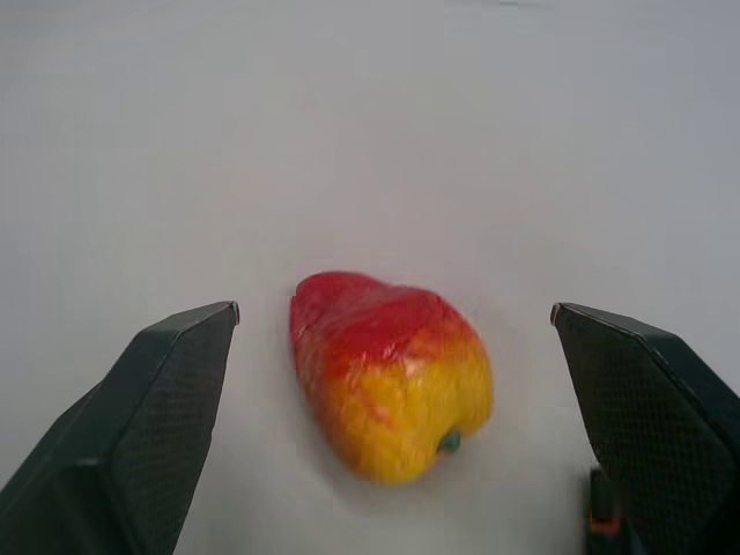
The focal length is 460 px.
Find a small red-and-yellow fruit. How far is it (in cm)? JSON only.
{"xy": [392, 392], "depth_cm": 12.3}
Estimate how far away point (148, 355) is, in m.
0.067
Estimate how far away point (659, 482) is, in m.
0.066
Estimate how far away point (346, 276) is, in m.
0.171
